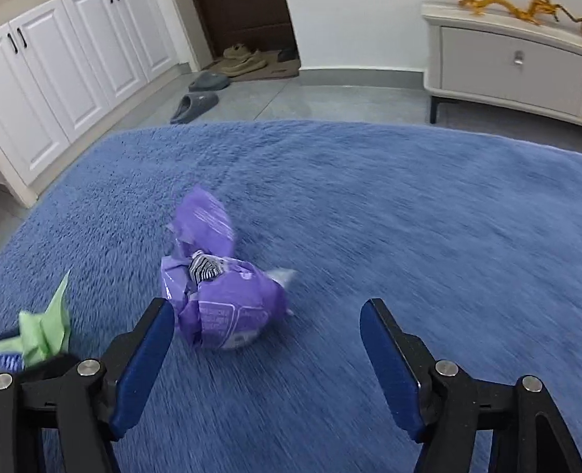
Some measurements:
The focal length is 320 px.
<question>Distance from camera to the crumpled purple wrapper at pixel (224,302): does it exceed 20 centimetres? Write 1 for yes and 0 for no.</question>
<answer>0</answer>
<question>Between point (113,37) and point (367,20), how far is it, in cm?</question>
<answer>About 151.2 centimetres.</answer>
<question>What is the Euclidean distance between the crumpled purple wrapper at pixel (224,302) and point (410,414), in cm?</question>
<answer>About 8.3 centimetres.</answer>
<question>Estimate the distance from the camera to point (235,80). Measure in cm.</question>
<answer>About 169.5 centimetres.</answer>
